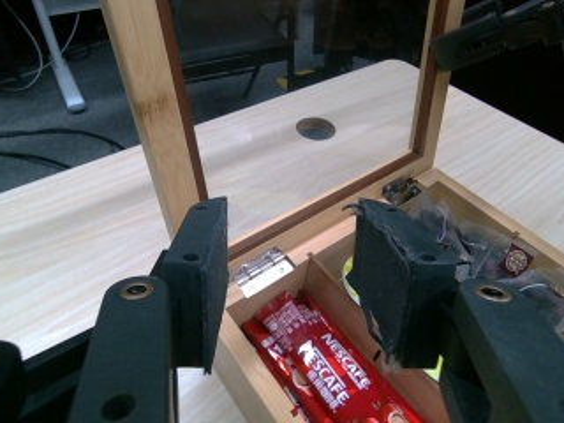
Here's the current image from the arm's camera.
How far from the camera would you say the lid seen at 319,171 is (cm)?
25.8cm.
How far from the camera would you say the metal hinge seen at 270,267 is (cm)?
24.6cm.
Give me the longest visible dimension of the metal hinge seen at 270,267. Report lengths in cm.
3.7cm.
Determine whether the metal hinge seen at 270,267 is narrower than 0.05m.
Yes.
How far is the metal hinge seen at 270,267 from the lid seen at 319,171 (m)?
0.072m.
